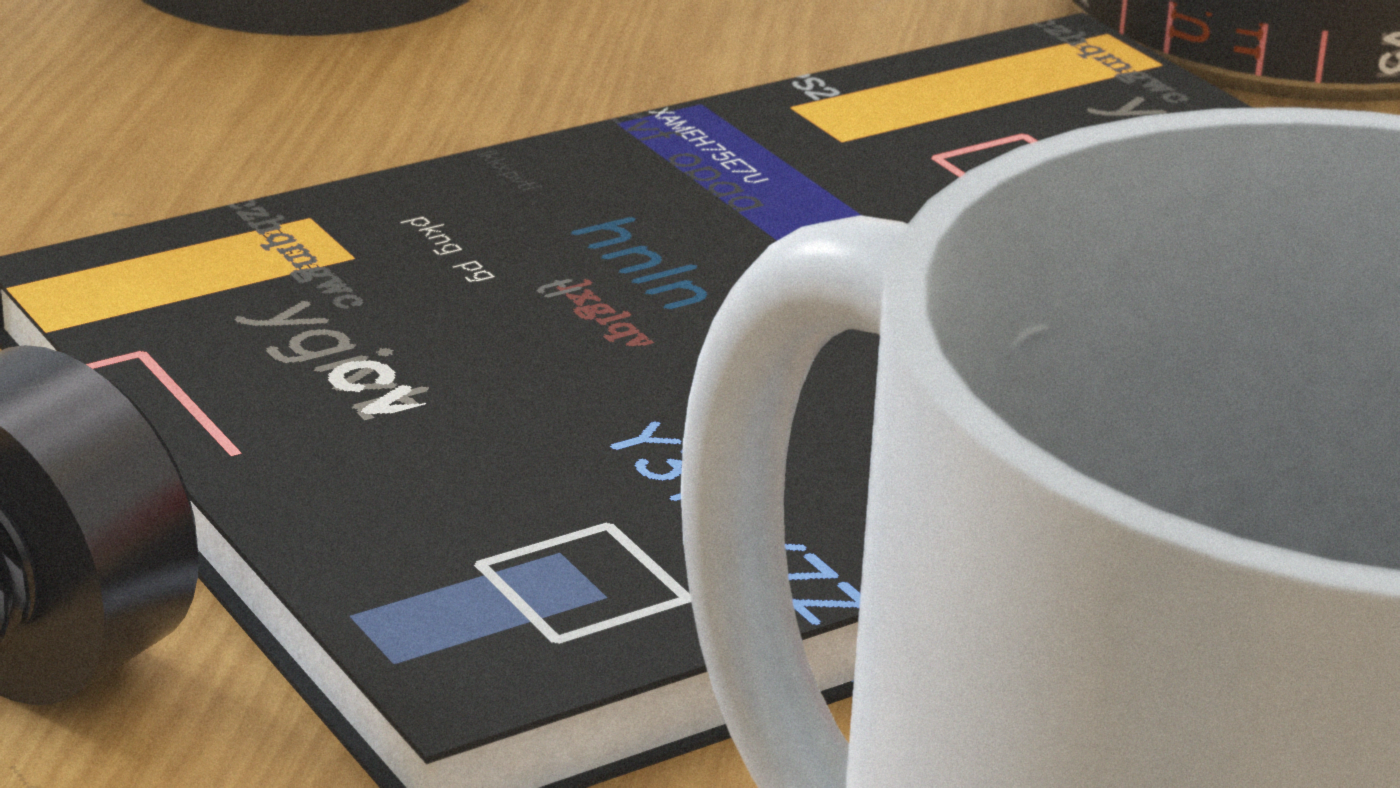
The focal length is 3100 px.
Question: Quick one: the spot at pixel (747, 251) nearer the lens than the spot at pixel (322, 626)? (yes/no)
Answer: No

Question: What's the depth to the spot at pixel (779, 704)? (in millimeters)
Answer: The spot at pixel (779, 704) sits about 299 mm away.

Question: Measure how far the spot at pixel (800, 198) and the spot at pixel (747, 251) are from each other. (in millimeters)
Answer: Close to 19 mm.

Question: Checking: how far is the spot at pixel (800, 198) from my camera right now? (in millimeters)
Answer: Roughly 449 mm.

